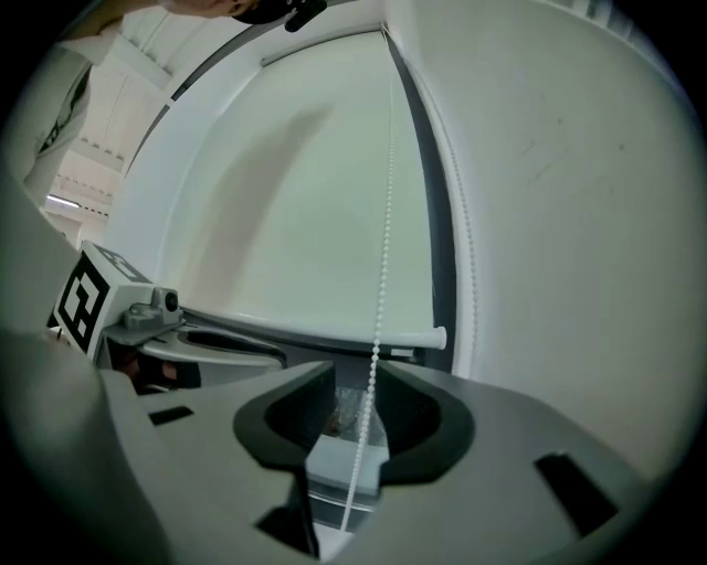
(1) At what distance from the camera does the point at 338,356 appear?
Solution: ~268mm
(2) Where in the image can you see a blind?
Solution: 298,188
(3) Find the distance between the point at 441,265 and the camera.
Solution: ~198mm
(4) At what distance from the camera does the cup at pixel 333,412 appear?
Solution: not in view
